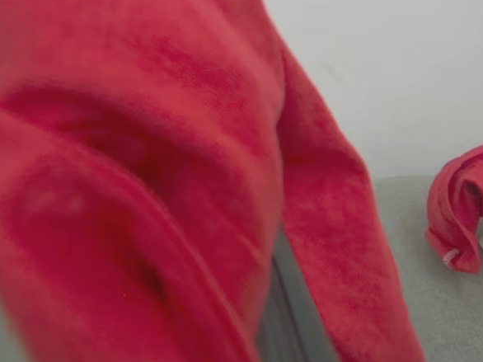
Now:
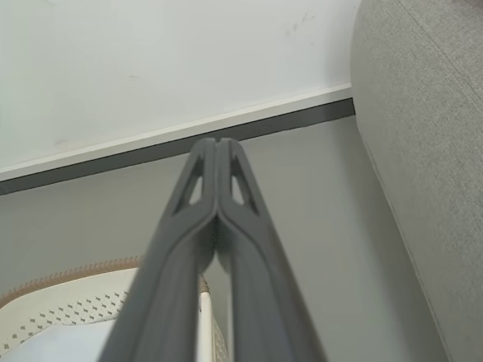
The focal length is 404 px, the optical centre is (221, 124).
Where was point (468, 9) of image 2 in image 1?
[418, 266]
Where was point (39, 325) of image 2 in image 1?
out of view
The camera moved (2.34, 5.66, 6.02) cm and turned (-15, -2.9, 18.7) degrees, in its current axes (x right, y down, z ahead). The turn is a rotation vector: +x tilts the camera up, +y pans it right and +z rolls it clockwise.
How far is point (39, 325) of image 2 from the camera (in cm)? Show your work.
Match in image 1: out of view, so can't triangulate
Estimated depth: about 50.9 cm
